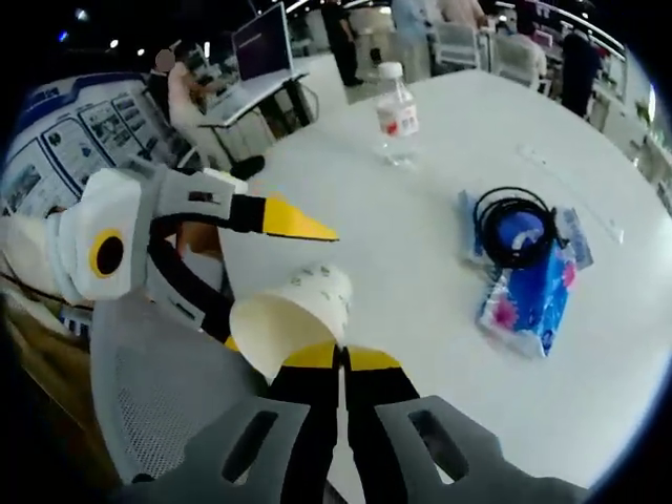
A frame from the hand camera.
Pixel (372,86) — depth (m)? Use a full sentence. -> The distance from the camera to pixel (372,86) is 2.539 m.
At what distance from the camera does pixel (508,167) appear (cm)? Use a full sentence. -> From where the picture was taken, pixel (508,167) is about 29.1 cm away.
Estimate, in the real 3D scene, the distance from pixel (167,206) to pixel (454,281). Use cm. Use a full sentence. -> Going straight from pixel (167,206) to pixel (454,281) covers 27.7 cm.
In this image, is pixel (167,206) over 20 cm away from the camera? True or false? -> False
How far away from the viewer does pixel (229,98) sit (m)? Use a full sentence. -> Along the camera's viewing axis, pixel (229,98) is 0.567 m out.
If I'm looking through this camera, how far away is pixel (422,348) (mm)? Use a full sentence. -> Pixel (422,348) has a depth from the camera of 202 mm.
